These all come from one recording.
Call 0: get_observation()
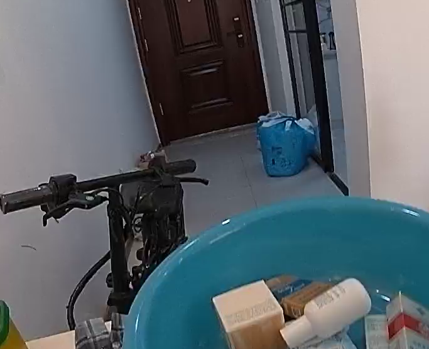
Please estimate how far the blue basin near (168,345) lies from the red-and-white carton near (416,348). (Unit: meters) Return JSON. {"answer_m": 0.23}
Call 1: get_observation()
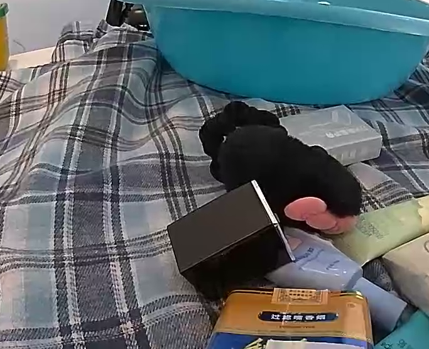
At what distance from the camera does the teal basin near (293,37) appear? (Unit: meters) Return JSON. {"answer_m": 0.26}
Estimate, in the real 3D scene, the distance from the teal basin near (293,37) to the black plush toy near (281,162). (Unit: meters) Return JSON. {"answer_m": 0.13}
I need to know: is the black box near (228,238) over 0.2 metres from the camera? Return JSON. {"answer": false}
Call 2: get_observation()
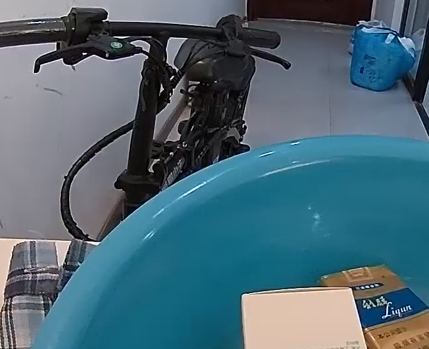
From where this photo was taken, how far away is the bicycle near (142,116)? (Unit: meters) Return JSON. {"answer_m": 0.61}
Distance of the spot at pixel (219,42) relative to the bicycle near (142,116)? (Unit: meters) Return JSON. {"answer_m": 0.16}
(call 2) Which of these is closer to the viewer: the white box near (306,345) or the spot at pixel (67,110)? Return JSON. {"answer": "white box near (306,345)"}
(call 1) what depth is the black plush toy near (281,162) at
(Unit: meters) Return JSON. {"answer_m": 0.16}
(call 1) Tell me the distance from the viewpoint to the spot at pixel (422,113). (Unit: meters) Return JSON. {"answer_m": 0.32}
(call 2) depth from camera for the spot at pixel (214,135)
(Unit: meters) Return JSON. {"answer_m": 1.06}
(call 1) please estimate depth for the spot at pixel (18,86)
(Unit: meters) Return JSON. {"answer_m": 0.39}
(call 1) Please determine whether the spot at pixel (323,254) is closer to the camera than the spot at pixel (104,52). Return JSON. {"answer": true}
